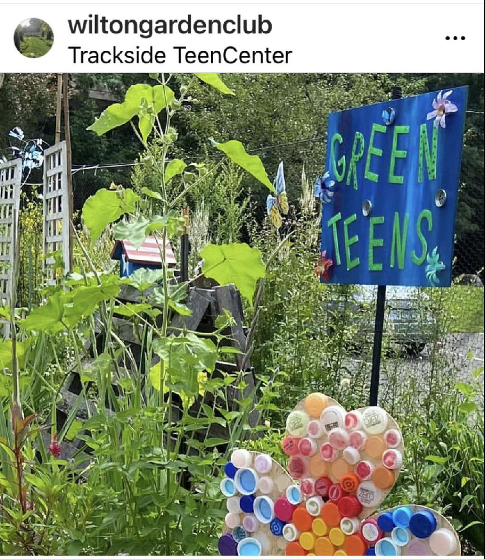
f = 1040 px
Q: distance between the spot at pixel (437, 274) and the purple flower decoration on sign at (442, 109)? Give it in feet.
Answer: Approx. 1.4 feet
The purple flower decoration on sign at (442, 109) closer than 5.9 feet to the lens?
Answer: No
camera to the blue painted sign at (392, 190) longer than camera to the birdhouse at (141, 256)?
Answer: No
